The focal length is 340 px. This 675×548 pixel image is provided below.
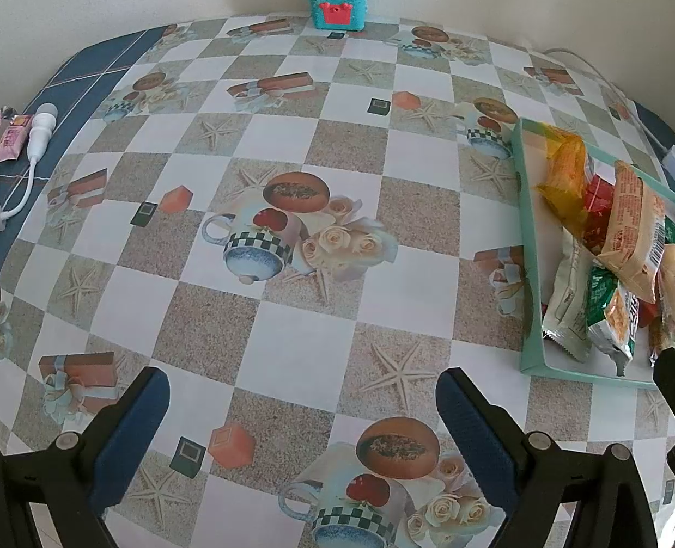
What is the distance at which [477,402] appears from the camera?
0.09 meters

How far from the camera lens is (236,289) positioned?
228 mm

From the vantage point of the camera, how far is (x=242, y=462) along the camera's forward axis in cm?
17.9

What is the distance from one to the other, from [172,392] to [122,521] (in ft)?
0.37

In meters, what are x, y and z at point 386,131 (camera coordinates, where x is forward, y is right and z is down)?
(0.288, 0.048, -0.131)

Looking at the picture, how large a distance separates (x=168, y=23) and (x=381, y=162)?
521mm

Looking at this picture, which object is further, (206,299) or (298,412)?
(206,299)

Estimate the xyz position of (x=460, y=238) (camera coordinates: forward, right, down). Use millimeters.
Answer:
(244, 94, -27)

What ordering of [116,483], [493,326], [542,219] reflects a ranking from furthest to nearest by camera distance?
1. [542,219]
2. [493,326]
3. [116,483]

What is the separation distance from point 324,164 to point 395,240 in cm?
9.1

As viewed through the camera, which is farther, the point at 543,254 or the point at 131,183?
the point at 131,183

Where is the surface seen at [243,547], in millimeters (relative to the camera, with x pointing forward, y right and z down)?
(153, -54, 175)

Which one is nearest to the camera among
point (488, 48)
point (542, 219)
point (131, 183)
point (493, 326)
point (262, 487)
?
point (262, 487)

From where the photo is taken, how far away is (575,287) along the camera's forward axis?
0.19 metres

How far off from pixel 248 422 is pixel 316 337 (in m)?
0.07

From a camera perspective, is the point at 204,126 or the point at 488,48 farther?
the point at 488,48

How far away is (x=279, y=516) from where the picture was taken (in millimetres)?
165

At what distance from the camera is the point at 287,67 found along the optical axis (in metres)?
0.34

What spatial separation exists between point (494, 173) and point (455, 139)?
0.05 meters

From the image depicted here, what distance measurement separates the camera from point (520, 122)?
10.14 inches

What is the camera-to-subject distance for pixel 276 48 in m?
0.36

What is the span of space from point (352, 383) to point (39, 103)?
2.260ft

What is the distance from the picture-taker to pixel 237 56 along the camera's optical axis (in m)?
0.35
